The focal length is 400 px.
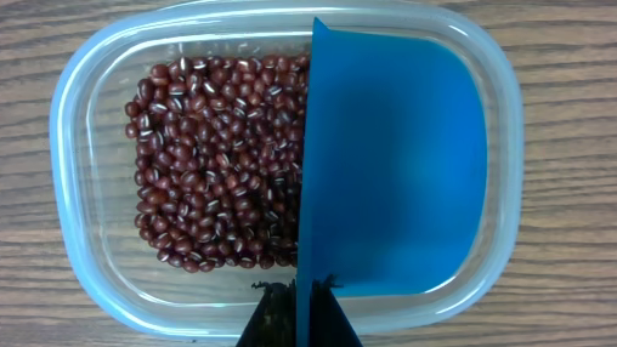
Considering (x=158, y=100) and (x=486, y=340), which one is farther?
(x=486, y=340)

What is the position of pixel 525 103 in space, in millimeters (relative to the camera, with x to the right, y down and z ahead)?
(114, -37, 205)

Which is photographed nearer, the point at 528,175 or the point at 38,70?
the point at 38,70

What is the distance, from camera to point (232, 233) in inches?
6.73

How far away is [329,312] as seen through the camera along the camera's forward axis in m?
0.076

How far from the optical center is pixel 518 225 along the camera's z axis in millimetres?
210

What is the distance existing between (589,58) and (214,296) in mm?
237

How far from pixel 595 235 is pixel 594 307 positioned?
0.145ft

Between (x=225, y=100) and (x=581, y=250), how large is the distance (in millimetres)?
212

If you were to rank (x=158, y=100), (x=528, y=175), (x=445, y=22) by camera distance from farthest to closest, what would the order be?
(x=528, y=175)
(x=445, y=22)
(x=158, y=100)

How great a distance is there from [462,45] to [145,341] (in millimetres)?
232

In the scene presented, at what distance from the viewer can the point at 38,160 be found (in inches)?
7.91

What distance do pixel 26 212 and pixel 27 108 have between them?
55 millimetres

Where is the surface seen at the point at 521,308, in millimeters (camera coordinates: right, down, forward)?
(123, 78, 228)

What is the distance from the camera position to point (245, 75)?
16.2 cm

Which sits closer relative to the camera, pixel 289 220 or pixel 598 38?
pixel 289 220

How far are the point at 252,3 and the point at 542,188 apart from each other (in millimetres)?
181

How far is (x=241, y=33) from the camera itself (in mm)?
175

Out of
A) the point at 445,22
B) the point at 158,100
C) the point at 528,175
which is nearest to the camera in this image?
the point at 158,100

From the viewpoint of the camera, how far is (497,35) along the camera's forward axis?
198mm

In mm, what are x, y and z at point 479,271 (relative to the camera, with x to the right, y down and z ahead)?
(90, 52, 209)

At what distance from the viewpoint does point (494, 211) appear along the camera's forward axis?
0.207 meters

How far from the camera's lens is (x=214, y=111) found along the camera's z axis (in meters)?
0.162
